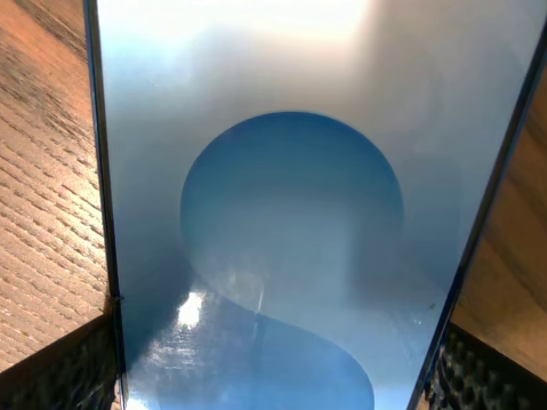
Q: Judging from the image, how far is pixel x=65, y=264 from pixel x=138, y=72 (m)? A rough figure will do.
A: 0.05
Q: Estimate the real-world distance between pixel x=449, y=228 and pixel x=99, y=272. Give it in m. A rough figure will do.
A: 0.08
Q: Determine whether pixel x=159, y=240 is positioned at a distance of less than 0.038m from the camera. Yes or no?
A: no
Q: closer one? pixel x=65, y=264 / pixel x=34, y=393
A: pixel x=34, y=393
